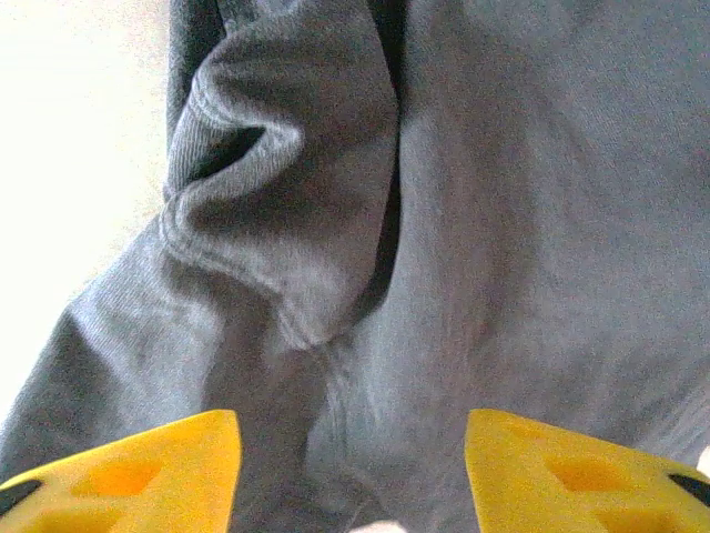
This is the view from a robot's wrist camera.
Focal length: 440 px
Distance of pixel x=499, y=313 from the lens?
190 mm
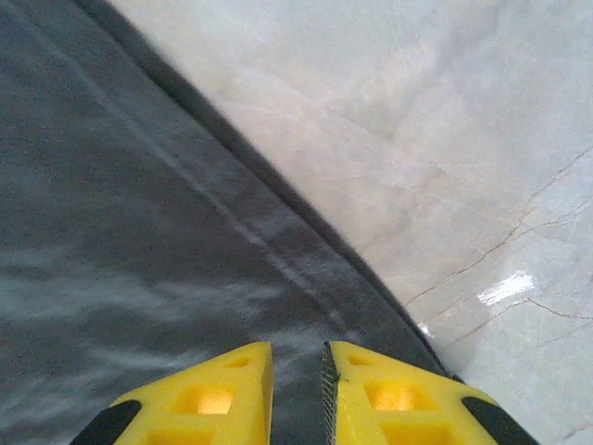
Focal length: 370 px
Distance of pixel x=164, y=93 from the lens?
149 mm
